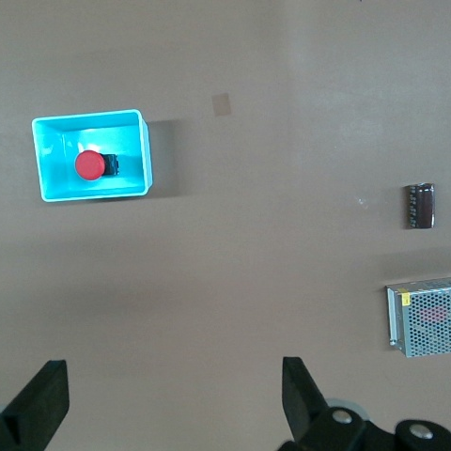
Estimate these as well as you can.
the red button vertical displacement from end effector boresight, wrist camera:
Up by 0.119 metres
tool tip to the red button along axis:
0.307 metres
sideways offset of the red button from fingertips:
Left by 0.130 metres
